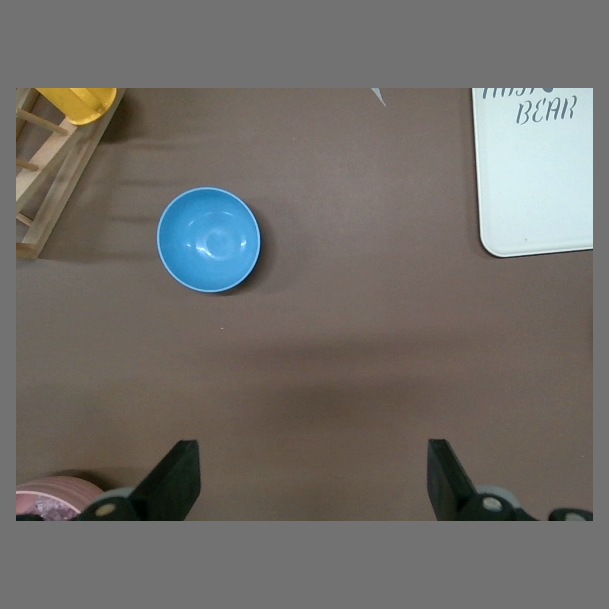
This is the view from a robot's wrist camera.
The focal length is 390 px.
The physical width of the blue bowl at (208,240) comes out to 13.5 cm.
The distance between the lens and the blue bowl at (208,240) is 53.8 cm.
